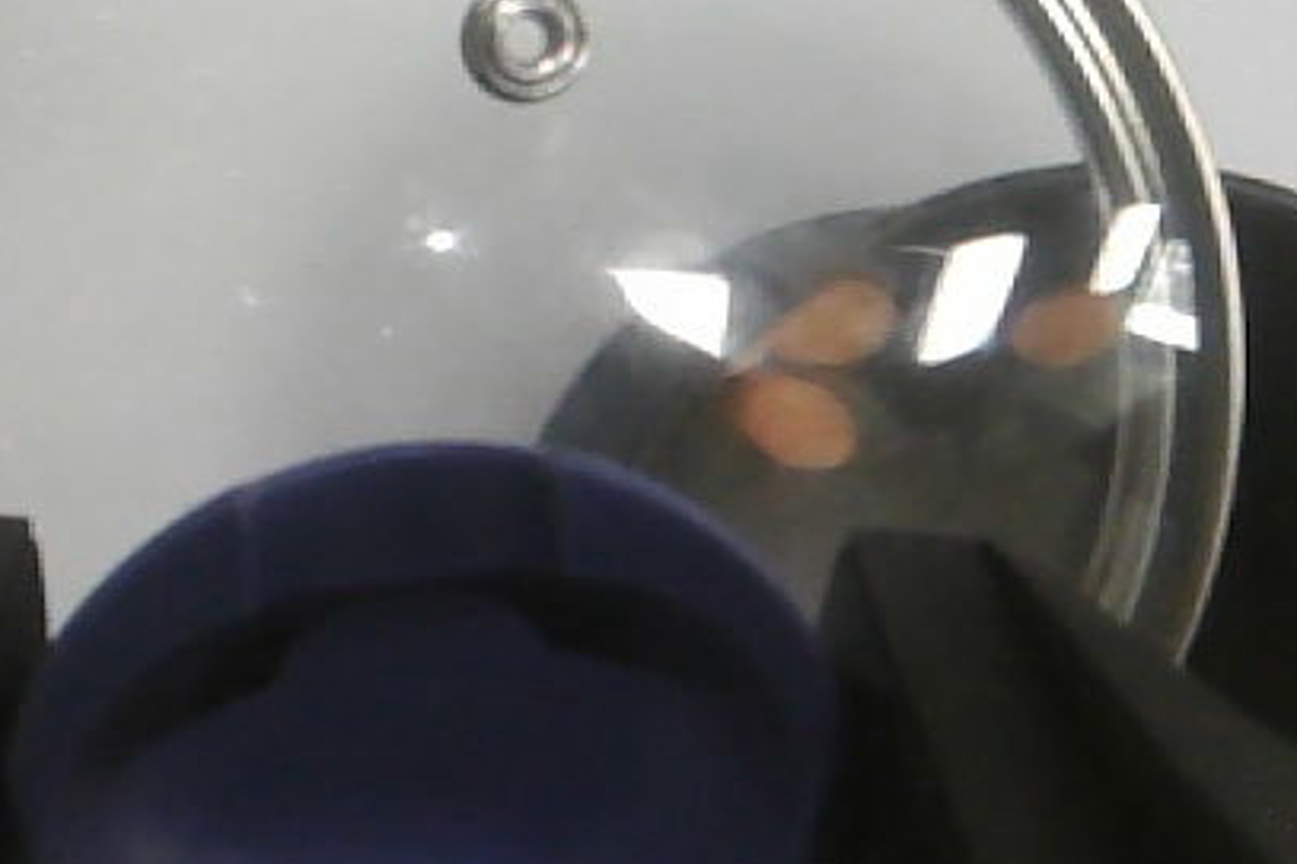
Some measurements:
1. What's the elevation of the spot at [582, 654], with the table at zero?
212 mm
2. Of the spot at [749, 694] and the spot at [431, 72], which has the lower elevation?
the spot at [431, 72]
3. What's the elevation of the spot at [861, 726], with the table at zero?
211 mm
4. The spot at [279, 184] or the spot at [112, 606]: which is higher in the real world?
the spot at [112, 606]
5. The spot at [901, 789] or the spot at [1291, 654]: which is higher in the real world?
the spot at [901, 789]
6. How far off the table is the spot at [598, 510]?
214 mm
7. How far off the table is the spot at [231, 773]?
210 mm
